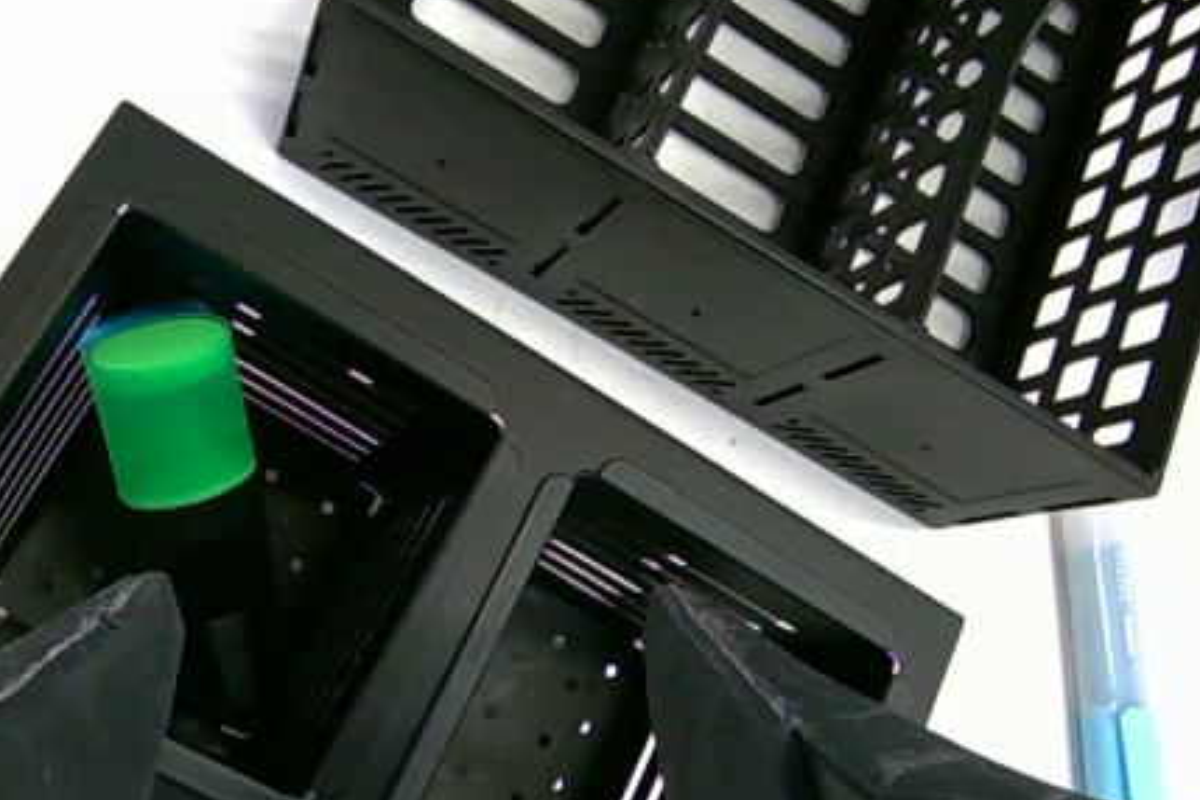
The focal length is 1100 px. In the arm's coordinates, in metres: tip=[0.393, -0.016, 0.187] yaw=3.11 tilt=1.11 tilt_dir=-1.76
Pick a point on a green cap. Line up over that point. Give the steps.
Green cap: pixel (160, 373)
Going straight down, the gripper lands at: (284, 648)
Error right in the image ~ -0.033 m
Error up in the image ~ 0.045 m
Image right, in the arm's axes = (cos(yaw), sin(yaw)) = (cos(3.11), sin(3.11)) = (-1.000, 0.032)
Image up, in the arm's axes = (-sin(yaw), cos(yaw)) = (-0.032, -1.000)
Move = error right * image right + error up * image up = -0.033 * (-1.000, 0.032) + 0.045 * (-0.032, -1.000) = (0.032, -0.046) m
New position = tip + move = (0.393, -0.016) + (0.032, -0.046) = (0.425, -0.062) m
Length of the move = sqrt(0.032**2 + (-0.046)**2) = 0.056 m
Lined up to begin with (within 0.02 m)? 0.056 >= 0.02, so no
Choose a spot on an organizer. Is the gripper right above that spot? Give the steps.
Organizer: pixel (874, 110)
Going straight down, the gripper lands at: (284, 648)
Error right in the image ~ 0.202 m
Error up in the image ~ 0.190 m
Image right, in the arm's axes = (cos(yaw), sin(yaw)) = (cos(3.11), sin(3.11)) = (-1.000, 0.032)
Image up, in the arm's axes = (-sin(yaw), cos(yaw)) = (-0.032, -1.000)
Move = error right * image right + error up * image up = 0.202 * (-1.000, 0.032) + 0.190 * (-0.032, -1.000) = (-0.208, -0.184) m
New position = tip + move = (0.393, -0.016) + (-0.208, -0.184) = (0.185, -0.200) m
Length of the move = sqrt((-0.208)**2 + (-0.184)**2) = 0.278 m
Lined up (within 0.02 m)? 0.278 >= 0.02, so no
